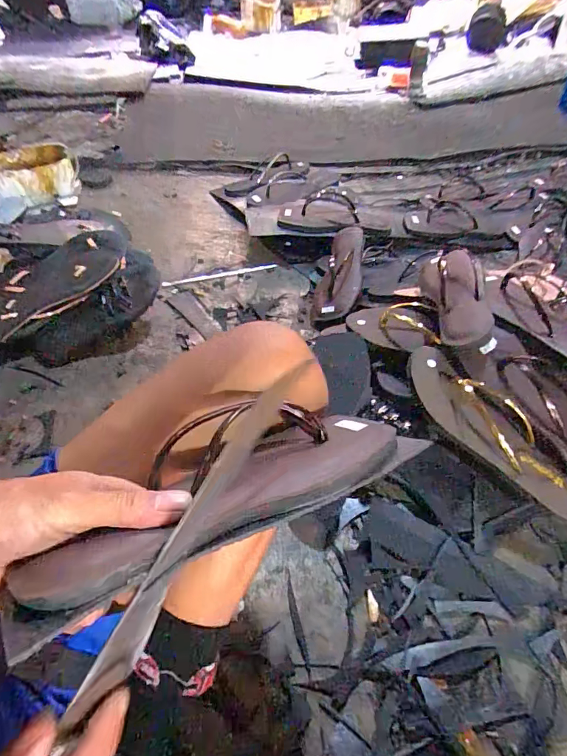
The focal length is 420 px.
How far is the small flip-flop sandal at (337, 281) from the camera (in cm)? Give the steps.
Edges: (357, 226), (321, 325)
Physical size ≈ 21.1 cm
Apparent size = √((357 − 321)² + (325 − 226)²) = 105 px
Depth = focal length × physical size / apparent size = 420 × 21.1 / 105 = 84.4 cm
